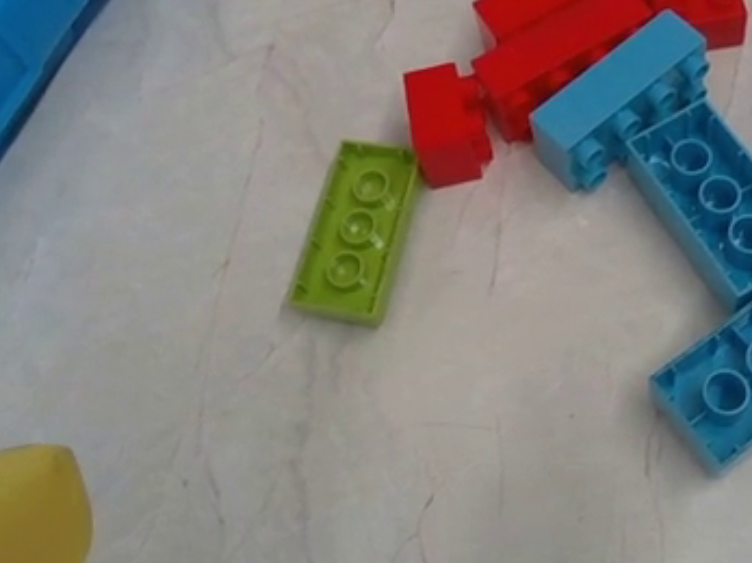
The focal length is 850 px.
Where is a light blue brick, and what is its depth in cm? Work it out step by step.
Position in the image: (649, 79)
Edge pixels: (547, 165), (700, 34)
Span in pixels = sqrt((700 - 547)^2 + (165 - 34)^2) = 201 px
True span ≈ 6.8 cm
Depth = focal length * true span / span in pixels = 850 * 6.8 / 201 = 28.8 cm
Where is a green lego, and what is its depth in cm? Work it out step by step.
Position in the image: (349, 263)
Edge pixels: (334, 317), (380, 146)
Span in pixels = sqrt((380 - 334)^2 + (317 - 146)^2) = 177 px
True span ≈ 6.4 cm
Depth = focal length * true span / span in pixels = 850 * 6.4 / 177 = 30.7 cm
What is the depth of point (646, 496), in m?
0.25
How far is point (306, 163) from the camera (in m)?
0.32
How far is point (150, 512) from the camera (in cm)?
27.0
